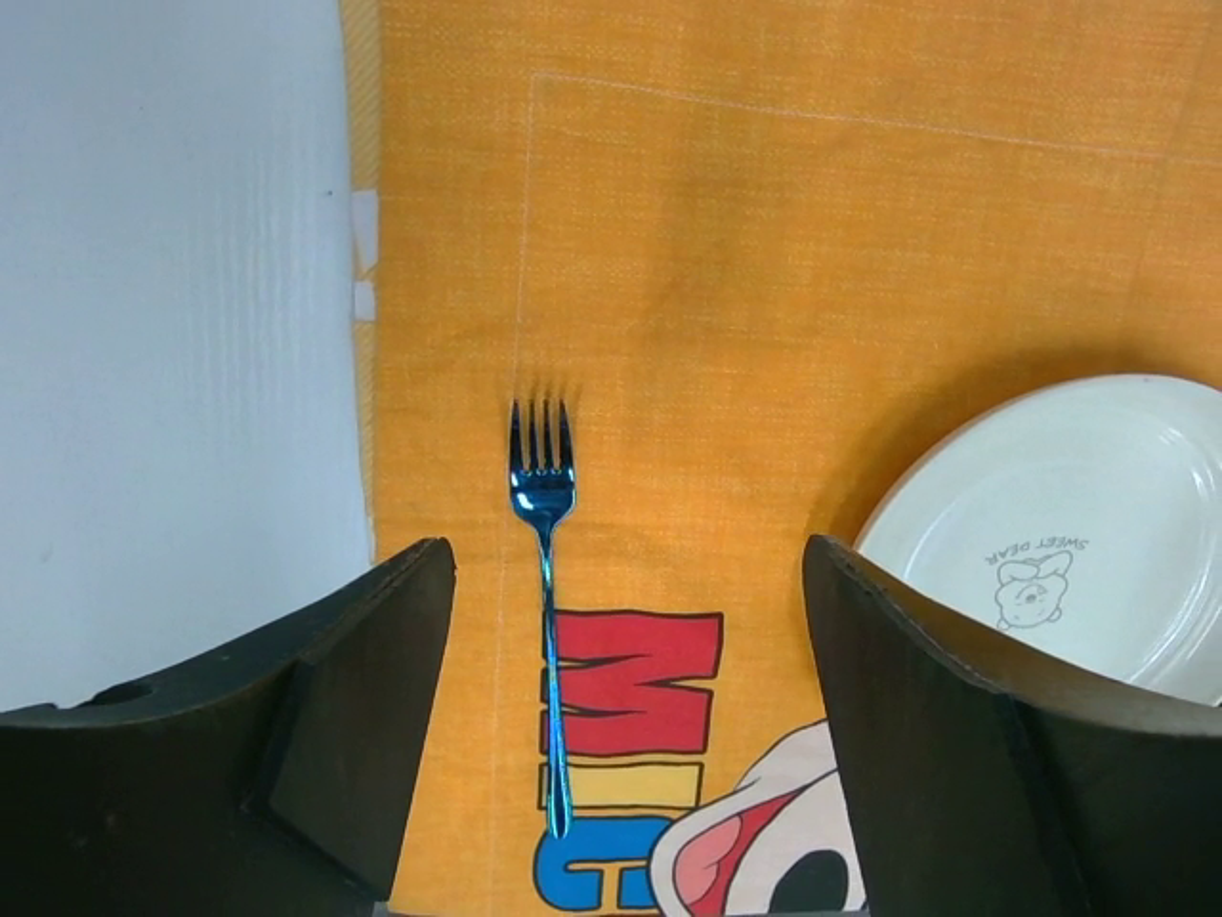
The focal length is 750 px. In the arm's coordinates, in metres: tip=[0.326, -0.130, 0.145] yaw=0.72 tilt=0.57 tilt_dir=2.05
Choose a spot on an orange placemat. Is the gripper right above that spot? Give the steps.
Orange placemat: at (787, 234)
Spot straight below the gripper: (575, 404)
Gap right in the image ≈ 0.074 m
Gap up in the image ≈ 0.059 m
Image right, in the arm's axes = (cos(yaw), sin(yaw)) = (cos(0.72), sin(0.72)) = (0.752, 0.659)
Image up, in the arm's axes = (-sin(yaw), cos(yaw)) = (-0.659, 0.752)
Move = gap right * image right + gap up * image up = 0.074 * (0.752, 0.659) + 0.059 * (-0.659, 0.752) = (0.017, 0.093) m
Goal = tip + move = (0.326, -0.130) + (0.017, 0.093) = (0.343, -0.037) m
Distance to move = sqrt(0.017^2 + 0.093^2) = 0.095 m
Lined up (within 0.02 m)? 0.095 >= 0.02, so no
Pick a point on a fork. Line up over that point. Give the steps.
Fork: at (541, 486)
Spot straight below the gripper: (575, 404)
Gap right in the image ≈ -0.014 m
Gap up in the image ≈ -0.031 m
Image right, in the arm's axes = (cos(yaw), sin(yaw)) = (cos(0.72), sin(0.72)) = (0.752, 0.659)
Image up, in the arm's axes = (-sin(yaw), cos(yaw)) = (-0.659, 0.752)
Move = gap right * image right + gap up * image up = -0.014 * (0.752, 0.659) + (-0.031) * (-0.659, 0.752) = (0.010, -0.033) m
Goal = tip + move = (0.326, -0.130) + (0.010, -0.033) = (0.336, -0.163) m
Distance to move = sqrt(0.010^2 + (-0.033)^2) = 0.034 m
Lined up before moving (within 0.02 m)? 0.034 >= 0.02, so no
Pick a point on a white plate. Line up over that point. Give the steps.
White plate: at (1062, 520)
Spot straight below the gripper: (575, 404)
Gap right in the image ≈ 0.199 m
Gap up in the image ≈ -0.055 m
Image right, in the arm's axes = (cos(yaw), sin(yaw)) = (cos(0.72), sin(0.72)) = (0.752, 0.659)
Image up, in the arm's axes = (-sin(yaw), cos(yaw)) = (-0.659, 0.752)
Move = gap right * image right + gap up * image up = 0.199 * (0.752, 0.659) + (-0.055) * (-0.659, 0.752) = (0.186, 0.090) m
Goal = tip + move = (0.326, -0.130) + (0.186, 0.090) = (0.512, -0.040) m
Distance to move = sqrt(0.186^2 + 0.090^2) = 0.207 m
Lined up before moving (within 0.02 m)? 0.207 >= 0.02, so no
